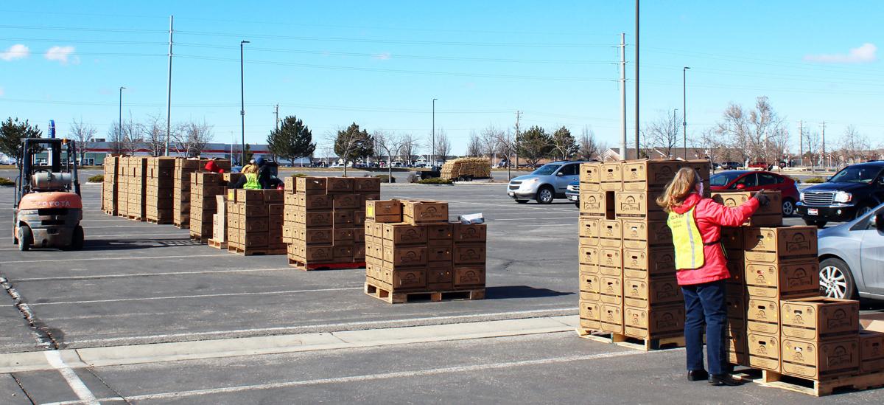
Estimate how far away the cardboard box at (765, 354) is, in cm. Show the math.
Edge pixels: (763, 334), (763, 369)
Actual size ≈ 30.8 cm
Size in the image = 369 - 334 = 35 px
Focal length ≈ 840 px
Depth = focal length × actual size / size in the image = 840 × 30.8 / 35 = 739.2 cm
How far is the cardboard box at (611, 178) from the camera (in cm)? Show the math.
Edge pixels: (612, 162), (612, 191)
Actual size ≈ 30.5 cm
Size in the image = 191 - 162 = 29 px
Depth = focal length × actual size / size in the image = 840 × 30.5 / 29 = 883.4 cm
